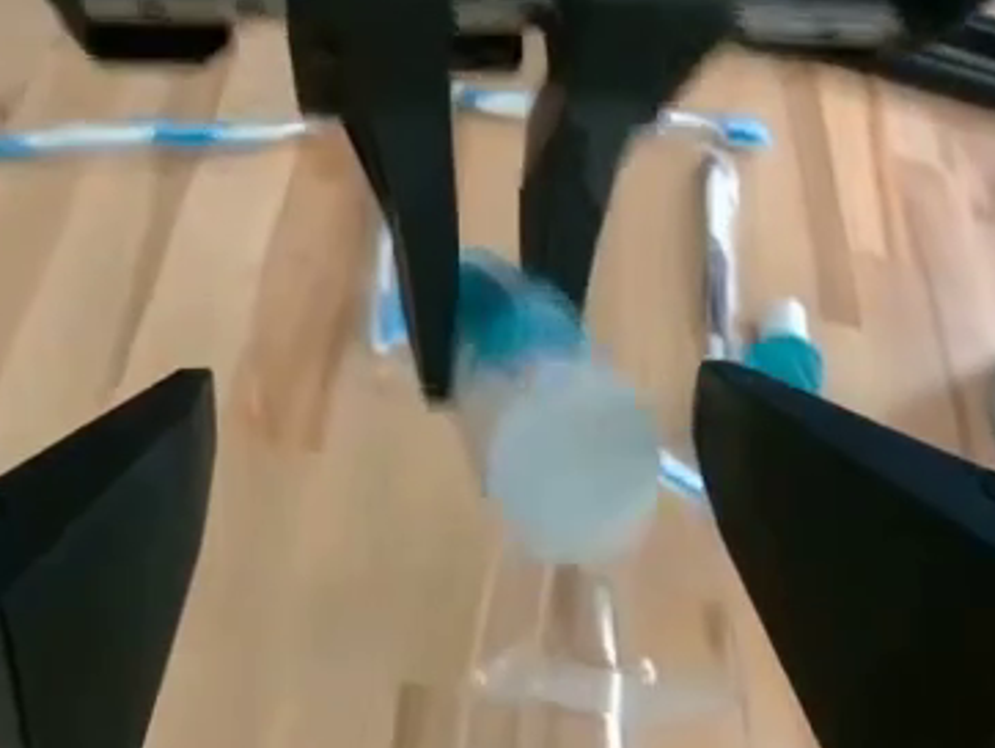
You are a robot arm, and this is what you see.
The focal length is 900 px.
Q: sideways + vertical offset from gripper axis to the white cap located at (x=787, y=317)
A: 0.183 m to the right / 0.124 m down.
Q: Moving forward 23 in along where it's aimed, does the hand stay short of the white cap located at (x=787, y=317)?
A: No.
